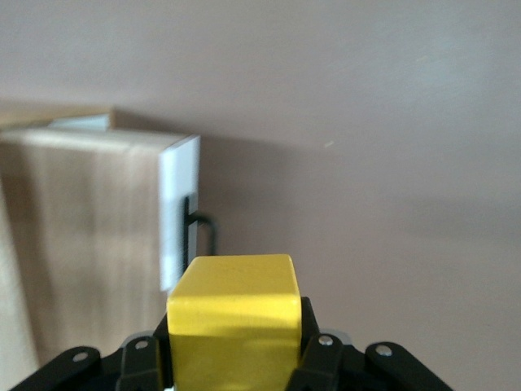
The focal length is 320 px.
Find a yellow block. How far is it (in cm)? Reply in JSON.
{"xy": [234, 305], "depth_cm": 11.3}
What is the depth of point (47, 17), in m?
0.423
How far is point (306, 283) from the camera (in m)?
0.499
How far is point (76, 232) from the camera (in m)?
0.377
